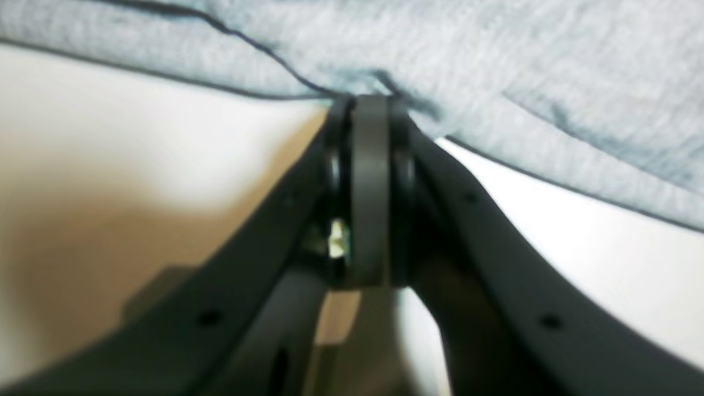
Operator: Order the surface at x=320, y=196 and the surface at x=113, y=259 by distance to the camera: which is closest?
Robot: the surface at x=320, y=196
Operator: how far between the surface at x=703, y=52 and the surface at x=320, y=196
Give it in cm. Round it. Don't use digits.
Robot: twelve centimetres
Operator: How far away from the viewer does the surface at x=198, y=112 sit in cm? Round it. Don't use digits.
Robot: twelve centimetres
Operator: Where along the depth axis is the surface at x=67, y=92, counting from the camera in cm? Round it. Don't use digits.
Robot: eleven centimetres
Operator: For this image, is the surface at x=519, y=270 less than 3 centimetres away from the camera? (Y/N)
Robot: N
